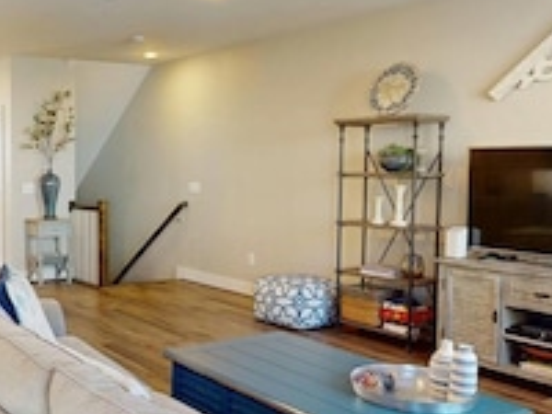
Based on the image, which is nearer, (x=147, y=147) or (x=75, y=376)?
(x=75, y=376)

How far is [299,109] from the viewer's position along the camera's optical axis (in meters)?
6.43

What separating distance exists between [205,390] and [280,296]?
2.75 m

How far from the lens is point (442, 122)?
5.42m

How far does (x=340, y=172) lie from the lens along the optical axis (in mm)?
6052

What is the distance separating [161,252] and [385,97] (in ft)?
11.5

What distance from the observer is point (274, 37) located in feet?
21.7

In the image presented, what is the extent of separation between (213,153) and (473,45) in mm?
2924

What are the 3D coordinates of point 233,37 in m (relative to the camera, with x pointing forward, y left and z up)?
(6.54, 0.46, 1.60)

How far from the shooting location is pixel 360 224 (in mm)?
5813

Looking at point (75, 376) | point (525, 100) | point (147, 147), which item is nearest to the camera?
point (75, 376)

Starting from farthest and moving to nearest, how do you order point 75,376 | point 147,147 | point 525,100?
point 147,147, point 525,100, point 75,376

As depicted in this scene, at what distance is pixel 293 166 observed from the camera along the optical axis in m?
6.51

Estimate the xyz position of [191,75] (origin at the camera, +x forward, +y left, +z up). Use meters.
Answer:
(7.60, 0.99, 1.46)

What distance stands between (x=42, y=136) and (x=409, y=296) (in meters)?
4.17

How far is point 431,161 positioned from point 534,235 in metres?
1.00

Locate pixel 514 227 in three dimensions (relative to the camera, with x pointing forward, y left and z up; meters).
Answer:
(4.96, -1.44, -0.13)

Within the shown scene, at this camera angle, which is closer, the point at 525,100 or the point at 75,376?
the point at 75,376

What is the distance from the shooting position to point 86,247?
730cm

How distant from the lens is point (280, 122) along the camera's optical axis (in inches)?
260

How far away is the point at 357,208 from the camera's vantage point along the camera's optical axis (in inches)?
240

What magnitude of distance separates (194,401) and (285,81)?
4062 mm
